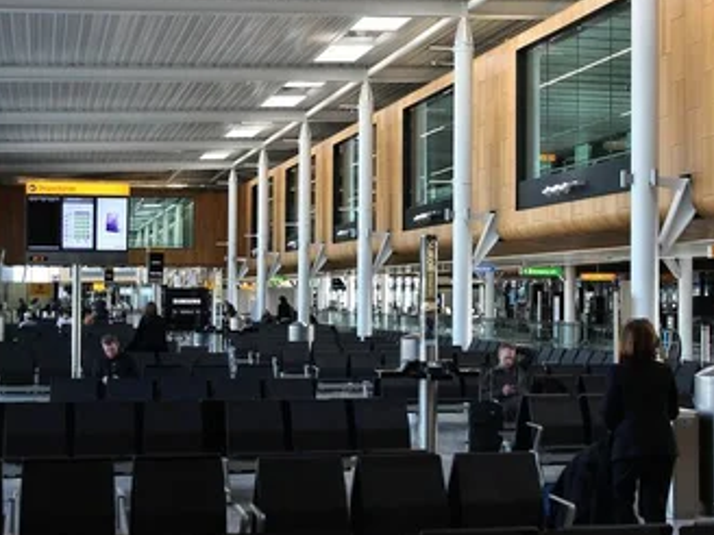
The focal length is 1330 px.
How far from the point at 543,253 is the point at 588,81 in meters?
7.92

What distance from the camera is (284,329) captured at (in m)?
34.3

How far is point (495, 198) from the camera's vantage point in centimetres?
2918

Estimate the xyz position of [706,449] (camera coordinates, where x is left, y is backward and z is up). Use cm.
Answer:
(-272, -1039, -142)

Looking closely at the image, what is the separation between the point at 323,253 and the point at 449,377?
108 feet

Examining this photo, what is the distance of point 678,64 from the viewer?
20260 mm

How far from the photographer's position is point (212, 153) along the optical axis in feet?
186

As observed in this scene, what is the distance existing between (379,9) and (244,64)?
28.2 feet

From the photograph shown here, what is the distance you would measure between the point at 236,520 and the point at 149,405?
1.54m

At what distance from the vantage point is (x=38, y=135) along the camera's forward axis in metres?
49.4

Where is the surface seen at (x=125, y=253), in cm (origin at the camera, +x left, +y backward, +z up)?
(357, -2048, 22)

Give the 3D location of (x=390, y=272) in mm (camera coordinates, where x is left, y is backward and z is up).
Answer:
(-1329, -52413, -213)

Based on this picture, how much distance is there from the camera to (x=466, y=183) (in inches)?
1082

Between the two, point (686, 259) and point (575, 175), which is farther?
point (686, 259)

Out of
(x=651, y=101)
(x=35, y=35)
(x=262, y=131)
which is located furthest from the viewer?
(x=262, y=131)

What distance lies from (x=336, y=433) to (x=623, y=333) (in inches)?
139

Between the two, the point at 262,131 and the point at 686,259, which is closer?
the point at 686,259

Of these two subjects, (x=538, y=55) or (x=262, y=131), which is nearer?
(x=538, y=55)

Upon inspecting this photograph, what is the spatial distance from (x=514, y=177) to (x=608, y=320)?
20939 millimetres

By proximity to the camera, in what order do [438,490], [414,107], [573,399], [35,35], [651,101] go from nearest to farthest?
[438,490]
[573,399]
[651,101]
[35,35]
[414,107]

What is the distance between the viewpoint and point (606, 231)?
81.5 ft

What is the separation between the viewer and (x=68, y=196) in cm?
2044

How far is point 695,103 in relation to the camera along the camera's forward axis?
19.7m
